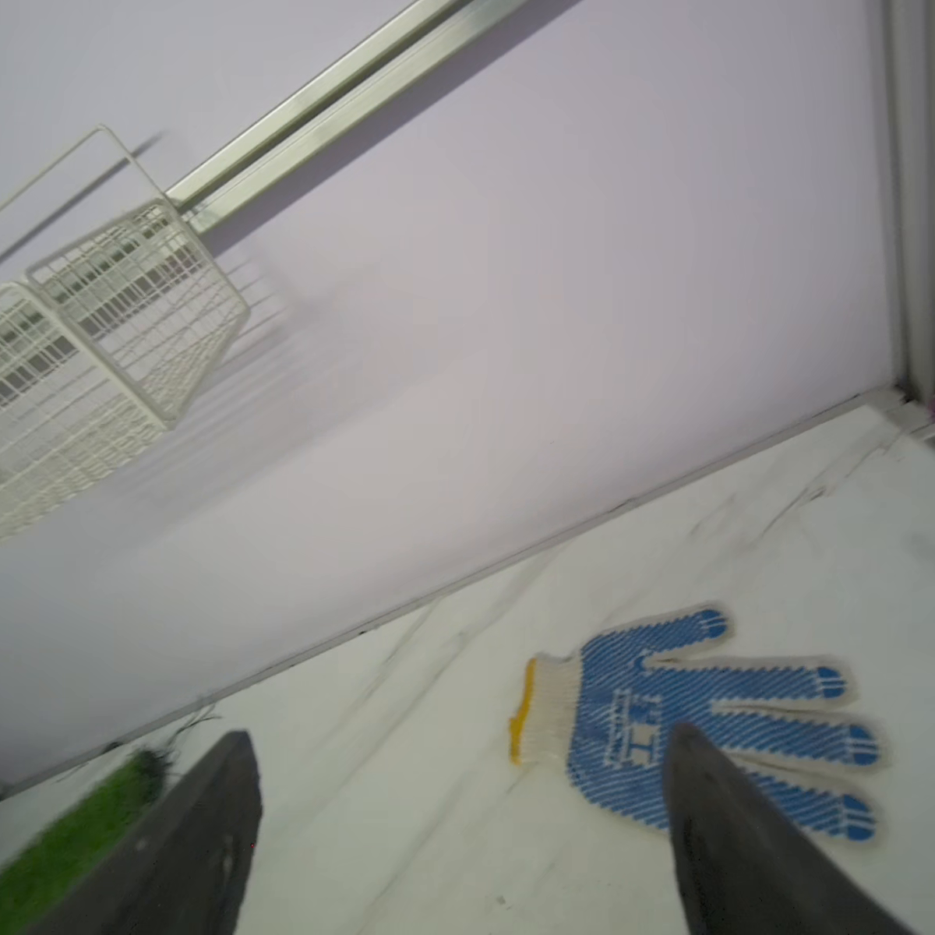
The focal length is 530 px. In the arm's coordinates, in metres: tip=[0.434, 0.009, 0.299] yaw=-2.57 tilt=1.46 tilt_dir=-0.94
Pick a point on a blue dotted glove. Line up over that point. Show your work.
Blue dotted glove: at (620, 730)
Spot straight below the gripper: below the image
Offset right in the image ≈ -0.022 m
Offset up in the image ≈ 0.153 m
Image right, in the arm's axes = (cos(yaw), sin(yaw)) = (cos(-2.57), sin(-2.57)) = (-0.841, -0.541)
Image up, in the arm's axes = (-sin(yaw), cos(yaw)) = (0.541, -0.841)
Move = offset right * image right + offset up * image up = -0.022 * (-0.841, -0.541) + 0.153 * (0.541, -0.841) = (0.101, -0.117) m
Target = tip + move = (0.434, 0.009) + (0.101, -0.117) = (0.535, -0.108) m
Distance to move = sqrt(0.101^2 + (-0.117)^2) = 0.155 m
Lined up before the move (within 0.02 m)? 0.155 >= 0.02, so no
